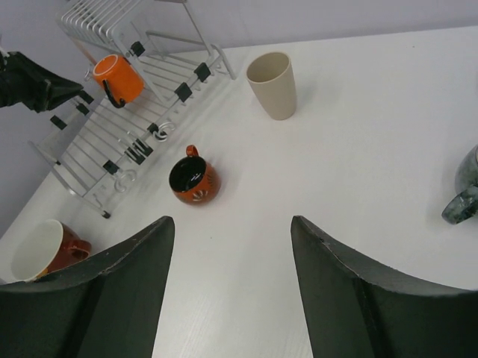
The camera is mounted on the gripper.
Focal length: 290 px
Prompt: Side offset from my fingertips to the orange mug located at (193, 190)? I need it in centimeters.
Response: 6.9 cm left, roughly.

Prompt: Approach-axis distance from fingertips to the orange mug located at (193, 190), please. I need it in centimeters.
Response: About 21.2 cm.

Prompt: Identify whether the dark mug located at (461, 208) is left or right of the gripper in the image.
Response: Right!

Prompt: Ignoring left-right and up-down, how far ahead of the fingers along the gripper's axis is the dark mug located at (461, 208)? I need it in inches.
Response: The dark mug located at (461, 208) is 3.6 in ahead.

